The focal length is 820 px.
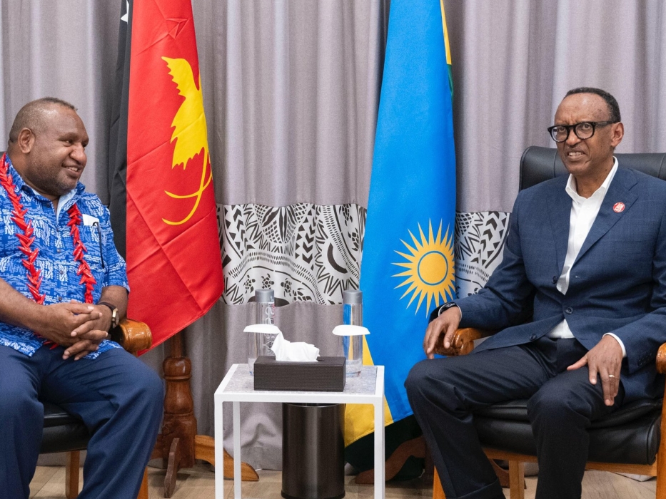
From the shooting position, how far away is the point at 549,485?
1.93 meters

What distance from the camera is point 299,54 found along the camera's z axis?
9.55ft

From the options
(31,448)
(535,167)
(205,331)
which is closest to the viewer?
(31,448)

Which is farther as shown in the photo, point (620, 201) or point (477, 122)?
point (477, 122)

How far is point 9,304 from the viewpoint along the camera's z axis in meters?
2.08

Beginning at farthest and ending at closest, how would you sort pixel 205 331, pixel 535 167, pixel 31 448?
pixel 205 331, pixel 535 167, pixel 31 448

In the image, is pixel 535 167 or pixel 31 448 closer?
pixel 31 448

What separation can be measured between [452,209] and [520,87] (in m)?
0.48

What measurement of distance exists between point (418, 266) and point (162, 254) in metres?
0.83

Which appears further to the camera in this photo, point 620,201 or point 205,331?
point 205,331

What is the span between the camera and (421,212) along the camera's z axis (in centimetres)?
261

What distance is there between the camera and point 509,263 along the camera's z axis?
241cm

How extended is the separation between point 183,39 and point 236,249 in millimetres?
750

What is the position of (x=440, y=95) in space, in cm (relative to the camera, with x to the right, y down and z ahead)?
(34, -49, 262)

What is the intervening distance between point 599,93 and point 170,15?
4.44 ft

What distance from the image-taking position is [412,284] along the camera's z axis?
2628mm

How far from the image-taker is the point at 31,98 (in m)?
2.89

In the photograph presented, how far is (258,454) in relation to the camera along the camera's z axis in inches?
118

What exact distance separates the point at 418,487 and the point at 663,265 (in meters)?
1.17

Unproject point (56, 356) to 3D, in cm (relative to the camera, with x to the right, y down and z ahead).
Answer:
(-74, 29, 218)

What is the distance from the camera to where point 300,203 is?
2.93 metres

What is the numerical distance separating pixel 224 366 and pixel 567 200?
4.48ft

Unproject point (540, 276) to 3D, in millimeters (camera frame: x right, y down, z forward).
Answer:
(576, 77, 2304)
